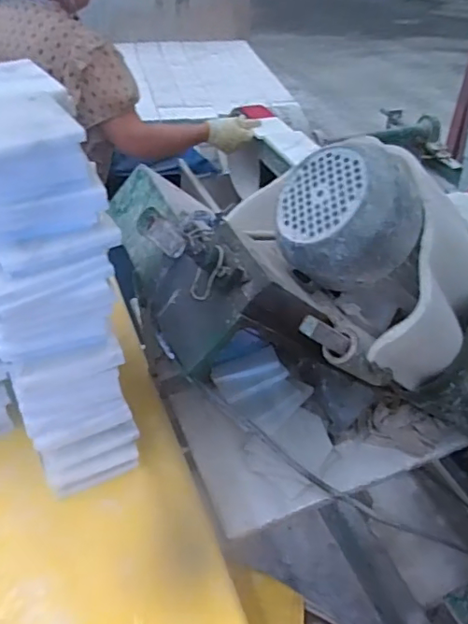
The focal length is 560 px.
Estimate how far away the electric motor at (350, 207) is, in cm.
61.2
